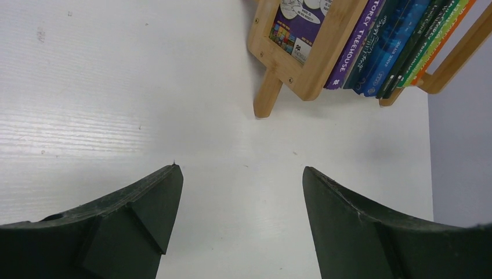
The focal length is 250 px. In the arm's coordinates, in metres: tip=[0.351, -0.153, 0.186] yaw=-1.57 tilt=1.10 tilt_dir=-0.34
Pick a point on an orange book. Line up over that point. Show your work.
Orange book: at (458, 21)
Spot straight below the gripper: (166, 169)
Offset right in the image ≈ 0.315 m
Offset up in the image ≈ 0.191 m
Image right, in the arm's axes = (cos(yaw), sin(yaw)) = (cos(-1.57), sin(-1.57)) = (0.001, -1.000)
Image up, in the arm's axes = (-sin(yaw), cos(yaw)) = (1.000, 0.001)
Move = offset right × image right + offset up × image up = 0.315 × (0.001, -1.000) + 0.191 × (1.000, 0.001) = (0.191, -0.315) m
Target = tip + move = (0.351, -0.153) + (0.191, -0.315) = (0.542, -0.468) m
Distance to move = √(0.191² + (-0.315)²) = 0.368 m
Lined up before the move (within 0.02 m)? 0.368 ≥ 0.02, so no
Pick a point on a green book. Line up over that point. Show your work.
Green book: at (386, 85)
Spot straight below the gripper: (166, 169)
Offset right in the image ≈ 0.229 m
Offset up in the image ≈ 0.104 m
Image right, in the arm's axes = (cos(yaw), sin(yaw)) = (cos(-1.57), sin(-1.57)) = (0.001, -1.000)
Image up, in the arm's axes = (-sin(yaw), cos(yaw)) = (1.000, 0.001)
Move = offset right × image right + offset up × image up = 0.229 × (0.001, -1.000) + 0.104 × (1.000, 0.001) = (0.104, -0.229) m
Target = tip + move = (0.351, -0.153) + (0.104, -0.229) = (0.455, -0.382) m
Distance to move = √(0.104² + (-0.229)²) = 0.252 m
Lined up before the move (within 0.02 m)? 0.252 ≥ 0.02, so no
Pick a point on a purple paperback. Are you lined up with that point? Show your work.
Purple paperback: at (347, 57)
Spot straight below the gripper: (166, 169)
Offset right in the image ≈ 0.150 m
Offset up in the image ≈ 0.120 m
Image right, in the arm's axes = (cos(yaw), sin(yaw)) = (cos(-1.57), sin(-1.57)) = (0.001, -1.000)
Image up, in the arm's axes = (-sin(yaw), cos(yaw)) = (1.000, 0.001)
Move = offset right × image right + offset up × image up = 0.150 × (0.001, -1.000) + 0.120 × (1.000, 0.001) = (0.120, -0.150) m
Target = tip + move = (0.351, -0.153) + (0.120, -0.150) = (0.471, -0.303) m
Distance to move = √(0.120² + (-0.150)²) = 0.192 m
Lined up (within 0.02 m)? 0.192 ≥ 0.02, so no
